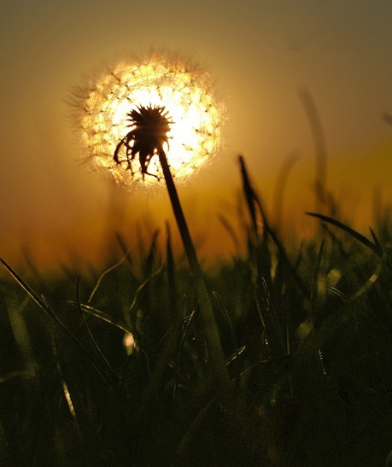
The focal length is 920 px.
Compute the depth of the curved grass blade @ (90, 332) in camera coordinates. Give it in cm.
Somewhere near 25.6 cm.
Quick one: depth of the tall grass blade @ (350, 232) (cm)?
That's 26.9 cm.
